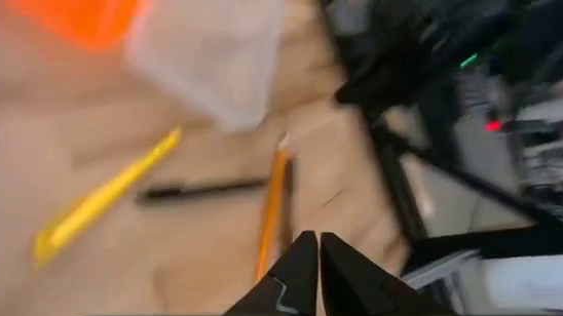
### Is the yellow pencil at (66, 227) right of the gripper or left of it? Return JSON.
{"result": "left"}

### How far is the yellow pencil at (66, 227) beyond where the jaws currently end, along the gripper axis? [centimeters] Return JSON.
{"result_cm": 9.9}

